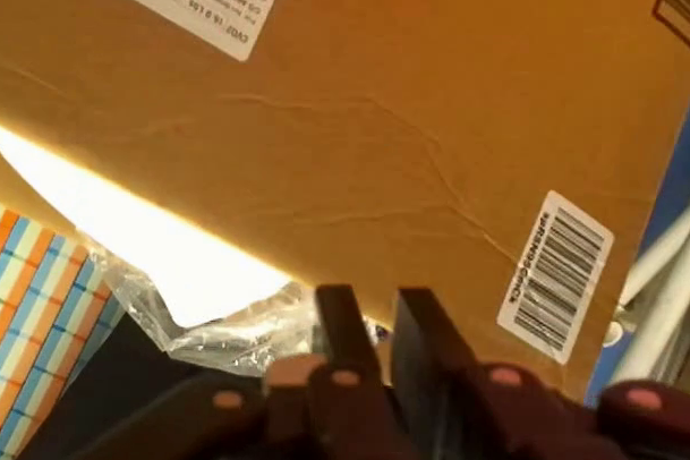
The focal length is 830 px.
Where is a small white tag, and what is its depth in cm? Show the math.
Position in the image: (570, 240)
Edges: (529, 344), (583, 212)
Size in the image = sqrt((583 - 529)**2 + (344 - 212)**2) = 143 px
Actual size ~ 7.4 cm
Distance = focal length * actual size / size in the image = 830 * 7.4 / 143 = 43.0 cm
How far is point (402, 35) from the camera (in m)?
0.392
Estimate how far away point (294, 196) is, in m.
0.367
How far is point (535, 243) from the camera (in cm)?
41.3
